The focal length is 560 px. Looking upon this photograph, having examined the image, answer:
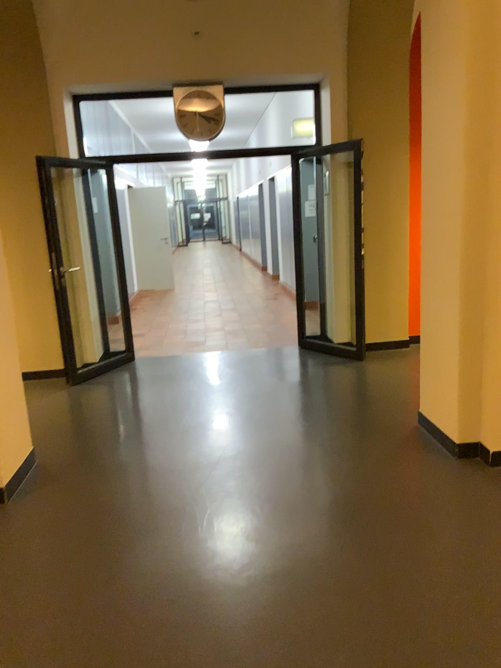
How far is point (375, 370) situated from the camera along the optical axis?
4.91 metres

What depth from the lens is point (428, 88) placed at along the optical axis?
10.4ft

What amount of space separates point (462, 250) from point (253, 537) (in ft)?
5.88

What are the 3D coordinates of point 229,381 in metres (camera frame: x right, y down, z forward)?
(-0.17, 0.48, 4.92)

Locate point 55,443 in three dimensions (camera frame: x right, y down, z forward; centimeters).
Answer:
(-130, 78, 371)

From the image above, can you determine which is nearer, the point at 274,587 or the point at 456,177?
the point at 274,587

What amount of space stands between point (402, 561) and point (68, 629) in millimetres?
1313

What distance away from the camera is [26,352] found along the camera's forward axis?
470cm

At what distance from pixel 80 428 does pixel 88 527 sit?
4.60 feet

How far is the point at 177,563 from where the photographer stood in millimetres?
2355

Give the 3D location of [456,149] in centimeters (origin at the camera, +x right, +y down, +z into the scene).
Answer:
(106, -91, 284)

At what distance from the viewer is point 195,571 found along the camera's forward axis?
2299 millimetres

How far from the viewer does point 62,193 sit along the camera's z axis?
4934 mm

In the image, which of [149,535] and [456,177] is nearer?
[149,535]

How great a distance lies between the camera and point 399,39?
4.15 m

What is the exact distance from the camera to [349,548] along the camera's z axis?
238 cm

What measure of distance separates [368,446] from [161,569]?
1563mm

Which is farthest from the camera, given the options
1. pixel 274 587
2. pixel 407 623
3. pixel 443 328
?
pixel 443 328

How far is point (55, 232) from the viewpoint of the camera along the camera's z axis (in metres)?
4.82

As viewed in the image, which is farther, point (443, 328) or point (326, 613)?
point (443, 328)

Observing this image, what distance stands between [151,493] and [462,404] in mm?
1757

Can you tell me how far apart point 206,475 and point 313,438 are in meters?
0.79

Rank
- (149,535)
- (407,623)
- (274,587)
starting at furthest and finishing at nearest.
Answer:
(149,535)
(274,587)
(407,623)
